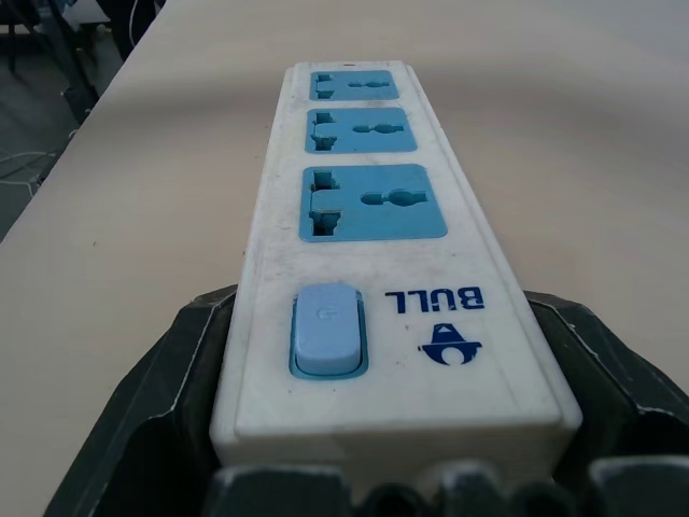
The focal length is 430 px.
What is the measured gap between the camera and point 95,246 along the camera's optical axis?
0.519ft

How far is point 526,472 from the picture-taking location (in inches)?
2.60

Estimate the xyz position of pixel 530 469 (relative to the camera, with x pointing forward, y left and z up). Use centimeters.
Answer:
(6.6, -3.0, -3.3)

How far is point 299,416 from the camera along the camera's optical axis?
6.0 centimetres

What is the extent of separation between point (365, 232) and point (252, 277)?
0.086 ft

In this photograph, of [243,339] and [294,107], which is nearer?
[243,339]

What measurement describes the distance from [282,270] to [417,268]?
0.085 feet

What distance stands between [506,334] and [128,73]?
1.047 feet

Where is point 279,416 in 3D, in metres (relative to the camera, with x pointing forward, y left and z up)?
(0.060, 0.009, -0.023)

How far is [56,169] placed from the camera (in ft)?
0.66

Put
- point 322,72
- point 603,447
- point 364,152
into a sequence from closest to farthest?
point 603,447, point 364,152, point 322,72

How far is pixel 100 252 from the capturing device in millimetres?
155

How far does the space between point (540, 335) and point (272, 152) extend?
0.09 m

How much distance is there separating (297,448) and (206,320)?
0.092 ft

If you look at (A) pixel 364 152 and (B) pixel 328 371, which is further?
(A) pixel 364 152

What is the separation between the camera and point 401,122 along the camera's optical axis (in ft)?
0.45

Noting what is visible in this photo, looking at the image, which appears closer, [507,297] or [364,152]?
[507,297]

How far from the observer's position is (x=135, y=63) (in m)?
0.31

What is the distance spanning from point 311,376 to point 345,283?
0.066 ft

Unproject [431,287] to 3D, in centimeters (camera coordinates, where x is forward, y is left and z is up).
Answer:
(7.8, -1.7, -0.5)

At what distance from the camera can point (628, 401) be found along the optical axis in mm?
57

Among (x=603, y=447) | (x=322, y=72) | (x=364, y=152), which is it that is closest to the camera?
(x=603, y=447)

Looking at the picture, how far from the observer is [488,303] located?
0.245 feet
